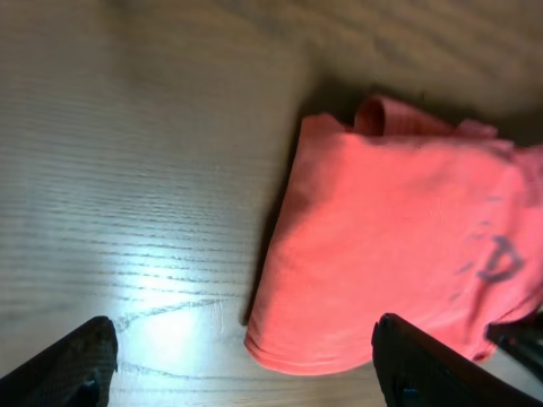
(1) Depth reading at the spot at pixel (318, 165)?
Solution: 8.5 inches
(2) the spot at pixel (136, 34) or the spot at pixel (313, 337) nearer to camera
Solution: the spot at pixel (136, 34)
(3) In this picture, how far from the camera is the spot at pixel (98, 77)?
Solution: 7.6 inches
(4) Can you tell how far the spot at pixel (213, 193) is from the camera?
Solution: 9.4 inches
